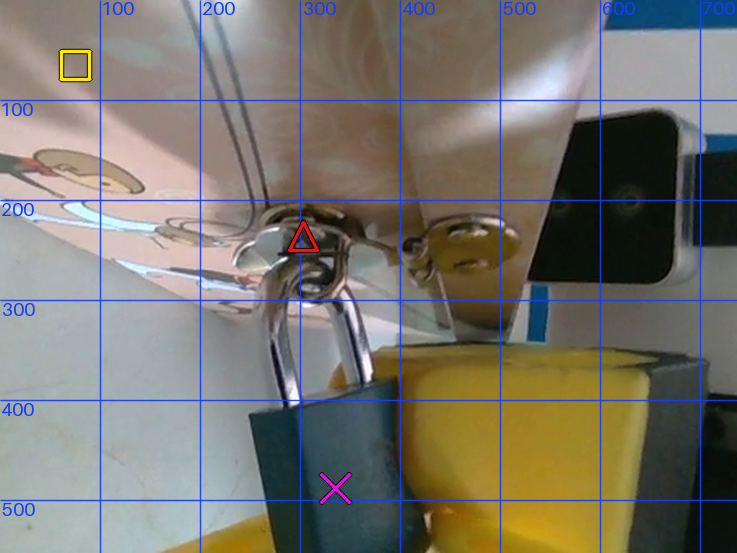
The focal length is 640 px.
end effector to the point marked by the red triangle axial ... 1.0 cm
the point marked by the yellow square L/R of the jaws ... Left
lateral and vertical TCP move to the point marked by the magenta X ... Left by 0.3 cm / up by 1.6 cm
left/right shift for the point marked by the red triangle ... Left by 0.8 cm
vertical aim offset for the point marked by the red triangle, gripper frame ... Up by 4.4 cm
